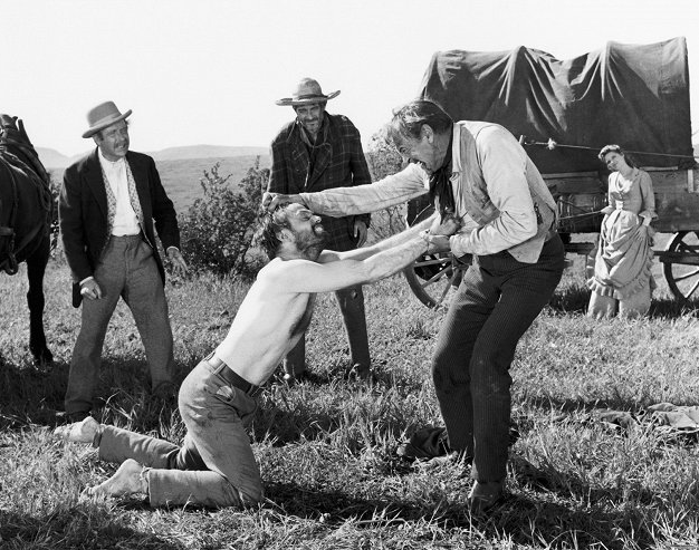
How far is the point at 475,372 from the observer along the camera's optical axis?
3.62 m

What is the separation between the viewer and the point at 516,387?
17.9ft

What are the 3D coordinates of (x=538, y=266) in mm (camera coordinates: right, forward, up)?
(835, 3702, 39)

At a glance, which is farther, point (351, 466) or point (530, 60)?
point (530, 60)

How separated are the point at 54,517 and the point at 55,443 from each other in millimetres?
978

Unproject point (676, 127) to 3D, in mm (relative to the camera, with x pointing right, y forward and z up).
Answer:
(3464, 8908, 1563)

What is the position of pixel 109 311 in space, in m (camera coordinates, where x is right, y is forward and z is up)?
(-1.52, 5.31, -0.23)

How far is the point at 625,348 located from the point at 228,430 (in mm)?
4146

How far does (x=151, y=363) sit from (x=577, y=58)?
21.3ft

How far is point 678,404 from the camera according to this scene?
5.23m

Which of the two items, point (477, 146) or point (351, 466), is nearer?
point (477, 146)

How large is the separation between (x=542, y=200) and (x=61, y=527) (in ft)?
8.20

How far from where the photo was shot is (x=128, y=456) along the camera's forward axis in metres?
4.12

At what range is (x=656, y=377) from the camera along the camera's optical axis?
18.8ft

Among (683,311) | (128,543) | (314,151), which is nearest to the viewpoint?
(128,543)

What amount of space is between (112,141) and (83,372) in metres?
1.44

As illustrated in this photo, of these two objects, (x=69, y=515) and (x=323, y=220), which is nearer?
(x=69, y=515)

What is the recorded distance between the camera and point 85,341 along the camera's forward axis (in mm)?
5233

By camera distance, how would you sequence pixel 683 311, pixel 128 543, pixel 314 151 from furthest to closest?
pixel 683 311, pixel 314 151, pixel 128 543

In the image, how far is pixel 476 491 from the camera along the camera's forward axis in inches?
145

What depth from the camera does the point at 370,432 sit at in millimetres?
4483

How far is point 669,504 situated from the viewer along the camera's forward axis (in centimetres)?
358

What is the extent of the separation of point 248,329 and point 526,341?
3709 mm
